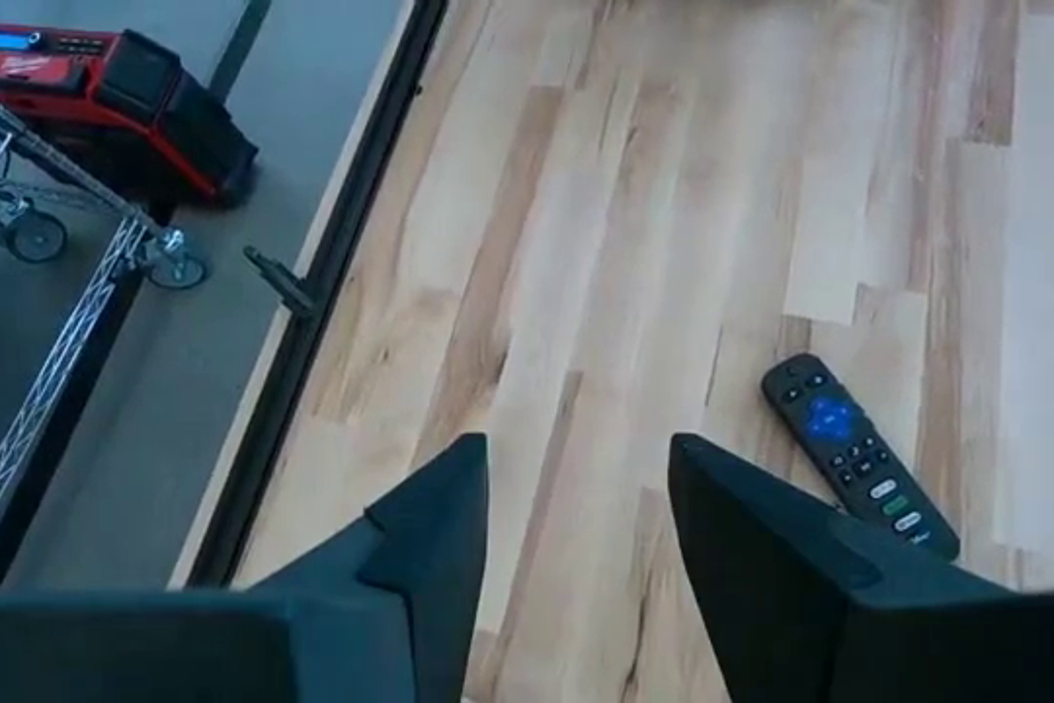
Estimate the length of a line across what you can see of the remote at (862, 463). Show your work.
True size ≈ 4.1 cm
Opposite edges: (832, 486), (887, 446)
Size in pixels = √((887 - 832)² + (486 - 446)²) = 68 px
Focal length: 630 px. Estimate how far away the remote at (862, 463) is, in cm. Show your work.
Distance from the camera = focal length × true size / size in pixels = 630 × 4.1 / 68 = 38.0 cm
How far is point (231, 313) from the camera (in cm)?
143.3
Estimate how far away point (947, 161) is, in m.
0.44
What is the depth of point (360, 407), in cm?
44.5
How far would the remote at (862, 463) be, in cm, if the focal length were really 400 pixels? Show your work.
Distance from the camera = focal length × true size / size in pixels = 400 × 4.1 / 68 = 24.1 cm
